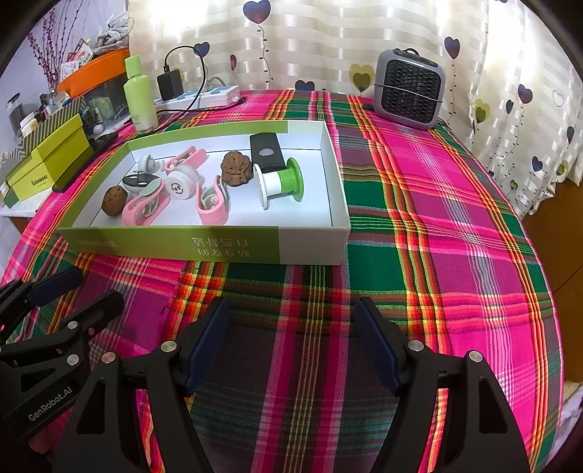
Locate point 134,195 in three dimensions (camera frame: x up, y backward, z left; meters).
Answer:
(0.048, -0.177, 0.152)

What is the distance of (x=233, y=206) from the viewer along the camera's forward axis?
17.3 centimetres

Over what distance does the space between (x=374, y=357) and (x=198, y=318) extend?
9.7cm

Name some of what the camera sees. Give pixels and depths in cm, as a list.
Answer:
- green spool [280, 181]: 15.6 cm

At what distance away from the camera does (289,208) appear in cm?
17.1

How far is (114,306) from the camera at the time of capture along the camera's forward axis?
109mm

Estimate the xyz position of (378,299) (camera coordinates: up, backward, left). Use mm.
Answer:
(-33, -125, -53)

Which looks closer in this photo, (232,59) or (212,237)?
(212,237)

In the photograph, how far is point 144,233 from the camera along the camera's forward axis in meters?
0.117

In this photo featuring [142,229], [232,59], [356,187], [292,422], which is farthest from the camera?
[232,59]

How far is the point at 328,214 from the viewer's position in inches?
6.55

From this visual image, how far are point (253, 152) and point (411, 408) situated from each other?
20.0 cm

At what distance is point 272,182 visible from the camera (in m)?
0.154

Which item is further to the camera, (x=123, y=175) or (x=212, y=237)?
(x=123, y=175)

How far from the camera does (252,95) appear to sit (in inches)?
15.52

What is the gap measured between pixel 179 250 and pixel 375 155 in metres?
0.221

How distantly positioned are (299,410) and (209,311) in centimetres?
6.6

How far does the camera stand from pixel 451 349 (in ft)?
0.328
